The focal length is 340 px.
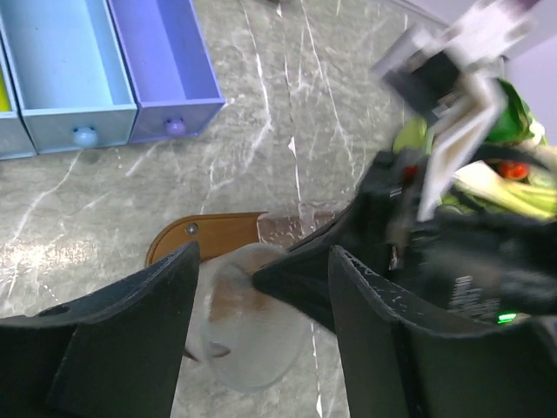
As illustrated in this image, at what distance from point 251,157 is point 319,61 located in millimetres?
194

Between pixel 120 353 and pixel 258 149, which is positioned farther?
pixel 258 149

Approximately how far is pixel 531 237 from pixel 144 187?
301mm

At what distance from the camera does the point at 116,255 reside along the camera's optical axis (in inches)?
11.93

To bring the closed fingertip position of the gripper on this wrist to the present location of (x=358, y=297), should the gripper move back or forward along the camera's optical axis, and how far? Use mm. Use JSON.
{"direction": "back", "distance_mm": 54}

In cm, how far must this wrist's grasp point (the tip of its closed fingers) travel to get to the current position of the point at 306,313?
7.9

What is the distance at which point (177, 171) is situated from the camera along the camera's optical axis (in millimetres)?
347

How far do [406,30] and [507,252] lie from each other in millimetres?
581

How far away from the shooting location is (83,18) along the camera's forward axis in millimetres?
326

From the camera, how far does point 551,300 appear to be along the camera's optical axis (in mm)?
139

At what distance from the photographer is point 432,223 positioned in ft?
0.494

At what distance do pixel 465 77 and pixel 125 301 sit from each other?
13.3 centimetres

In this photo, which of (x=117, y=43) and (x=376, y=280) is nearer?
(x=376, y=280)

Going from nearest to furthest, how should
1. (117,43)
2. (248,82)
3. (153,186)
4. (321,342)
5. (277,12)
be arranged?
(117,43)
(153,186)
(321,342)
(248,82)
(277,12)

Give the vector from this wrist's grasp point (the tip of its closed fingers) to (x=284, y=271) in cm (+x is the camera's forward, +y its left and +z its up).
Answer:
(6.2, -1.0, -1.9)

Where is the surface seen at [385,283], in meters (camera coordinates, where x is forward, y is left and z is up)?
(0.099, -0.032, -0.021)

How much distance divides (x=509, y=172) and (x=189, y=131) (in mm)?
425

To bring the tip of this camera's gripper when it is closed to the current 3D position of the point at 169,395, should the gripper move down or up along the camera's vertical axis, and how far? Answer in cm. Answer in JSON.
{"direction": "down", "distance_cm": 4.3}

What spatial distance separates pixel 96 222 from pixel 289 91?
0.914ft

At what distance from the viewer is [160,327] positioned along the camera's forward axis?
10.2cm

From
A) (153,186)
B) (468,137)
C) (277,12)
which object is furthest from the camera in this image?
(277,12)

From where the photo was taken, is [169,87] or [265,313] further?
[169,87]

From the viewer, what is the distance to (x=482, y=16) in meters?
0.114

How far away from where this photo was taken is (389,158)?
17.6 cm

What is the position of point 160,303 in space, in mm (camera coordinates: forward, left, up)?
(102, 35, -28)

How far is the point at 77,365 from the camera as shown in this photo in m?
0.061

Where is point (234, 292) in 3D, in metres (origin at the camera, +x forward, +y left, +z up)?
(0.231, 0.029, -0.055)
